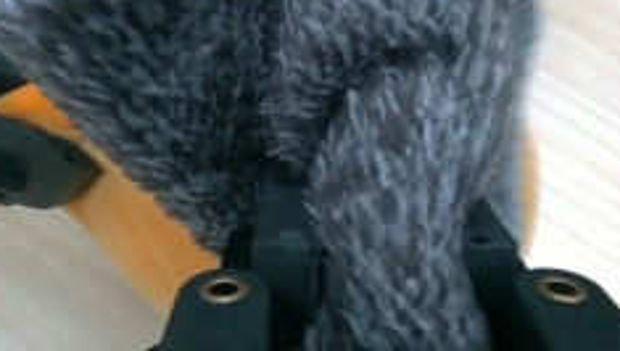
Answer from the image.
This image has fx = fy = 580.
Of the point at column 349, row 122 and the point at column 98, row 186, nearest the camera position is the point at column 349, row 122.
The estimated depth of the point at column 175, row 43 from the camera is 8 centimeters.
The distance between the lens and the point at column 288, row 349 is 8 centimeters.
